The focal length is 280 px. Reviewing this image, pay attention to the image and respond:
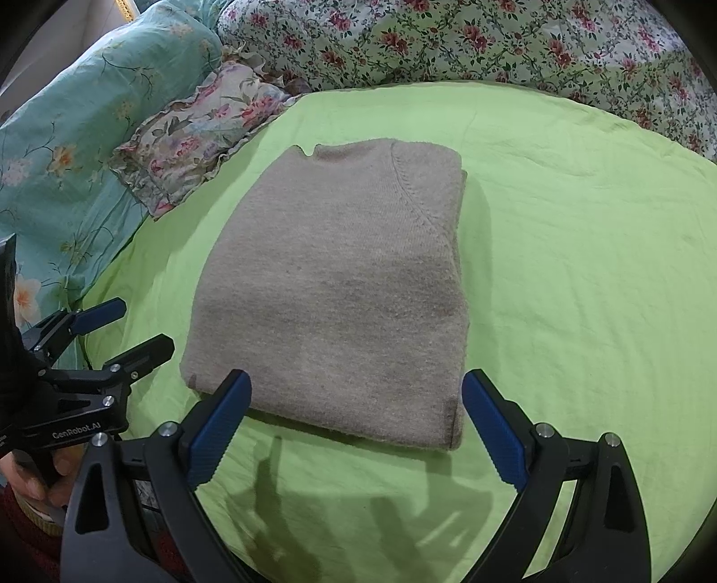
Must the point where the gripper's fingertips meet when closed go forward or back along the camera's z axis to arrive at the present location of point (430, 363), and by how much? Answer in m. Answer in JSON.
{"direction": "forward", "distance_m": 0.026}

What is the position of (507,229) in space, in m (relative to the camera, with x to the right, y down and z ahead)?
(0.138, -0.063, 0.223)

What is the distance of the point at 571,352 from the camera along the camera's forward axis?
0.156 m

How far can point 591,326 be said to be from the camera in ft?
0.515

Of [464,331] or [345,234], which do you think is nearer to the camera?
[464,331]

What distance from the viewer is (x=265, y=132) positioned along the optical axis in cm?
47.7

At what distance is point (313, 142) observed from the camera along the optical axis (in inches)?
15.64

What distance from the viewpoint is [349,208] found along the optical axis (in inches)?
8.50

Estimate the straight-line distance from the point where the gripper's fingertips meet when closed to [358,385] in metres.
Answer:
0.034

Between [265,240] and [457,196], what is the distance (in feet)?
0.521

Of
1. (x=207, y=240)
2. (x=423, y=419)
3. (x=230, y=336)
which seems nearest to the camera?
(x=423, y=419)

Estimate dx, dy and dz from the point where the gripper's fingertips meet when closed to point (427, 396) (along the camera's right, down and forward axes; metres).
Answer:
(0.038, 0.019, 0.018)

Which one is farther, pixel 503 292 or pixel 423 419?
pixel 503 292

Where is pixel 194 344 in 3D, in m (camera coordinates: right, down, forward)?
(-0.140, 0.040, 0.206)

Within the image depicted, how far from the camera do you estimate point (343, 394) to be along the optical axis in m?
0.158

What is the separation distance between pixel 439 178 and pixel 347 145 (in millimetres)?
150

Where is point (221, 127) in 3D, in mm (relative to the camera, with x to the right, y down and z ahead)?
(-288, -360, 453)

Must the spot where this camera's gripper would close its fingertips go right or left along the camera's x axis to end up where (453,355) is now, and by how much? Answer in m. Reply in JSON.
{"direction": "right", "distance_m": 0.054}

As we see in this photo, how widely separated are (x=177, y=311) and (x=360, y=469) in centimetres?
28.4

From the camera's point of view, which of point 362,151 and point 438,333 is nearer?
point 438,333

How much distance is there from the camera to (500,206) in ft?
0.780

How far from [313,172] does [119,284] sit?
44.4 centimetres

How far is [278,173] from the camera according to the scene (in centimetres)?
28.1

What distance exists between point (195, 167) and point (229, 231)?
1.293ft

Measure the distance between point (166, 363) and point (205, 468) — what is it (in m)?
0.261

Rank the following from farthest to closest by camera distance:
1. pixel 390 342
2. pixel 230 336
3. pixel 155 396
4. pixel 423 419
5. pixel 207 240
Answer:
1. pixel 207 240
2. pixel 155 396
3. pixel 230 336
4. pixel 390 342
5. pixel 423 419

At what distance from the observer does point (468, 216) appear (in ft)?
0.794
